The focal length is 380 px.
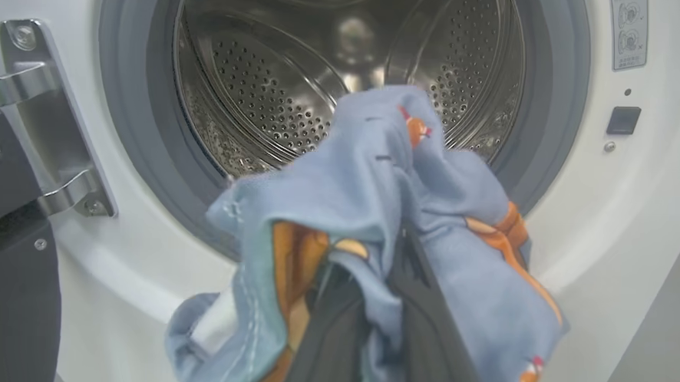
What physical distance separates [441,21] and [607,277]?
36.5 cm

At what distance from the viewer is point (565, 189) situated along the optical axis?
0.293 metres

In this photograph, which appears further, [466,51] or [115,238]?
[466,51]

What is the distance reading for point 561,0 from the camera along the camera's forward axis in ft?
0.708

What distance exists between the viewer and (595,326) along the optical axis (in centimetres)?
36.3

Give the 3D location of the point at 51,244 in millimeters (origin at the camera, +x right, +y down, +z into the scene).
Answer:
(-183, 34, 267)

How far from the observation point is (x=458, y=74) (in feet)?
1.714

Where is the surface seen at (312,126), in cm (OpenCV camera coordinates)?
(-3.9, -9.5, 57.1)

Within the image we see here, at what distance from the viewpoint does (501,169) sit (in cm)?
31.4

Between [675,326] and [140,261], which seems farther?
[675,326]

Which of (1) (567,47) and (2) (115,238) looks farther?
(2) (115,238)

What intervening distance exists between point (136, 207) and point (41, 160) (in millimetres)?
68

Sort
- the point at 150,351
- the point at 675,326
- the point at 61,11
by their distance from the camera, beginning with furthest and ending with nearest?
the point at 675,326
the point at 150,351
the point at 61,11

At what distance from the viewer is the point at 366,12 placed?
48.6cm

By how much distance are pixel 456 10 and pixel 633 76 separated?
0.922 feet

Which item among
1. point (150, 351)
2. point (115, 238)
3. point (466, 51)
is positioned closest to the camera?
point (115, 238)

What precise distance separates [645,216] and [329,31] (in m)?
0.417

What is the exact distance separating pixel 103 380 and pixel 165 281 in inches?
5.56

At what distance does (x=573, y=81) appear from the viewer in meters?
0.242

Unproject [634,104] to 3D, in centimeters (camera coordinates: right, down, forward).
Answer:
(21.7, -6.3, 25.0)

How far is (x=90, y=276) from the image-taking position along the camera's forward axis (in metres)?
0.326

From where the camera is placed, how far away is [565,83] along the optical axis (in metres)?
0.243

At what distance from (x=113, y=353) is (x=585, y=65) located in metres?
0.460
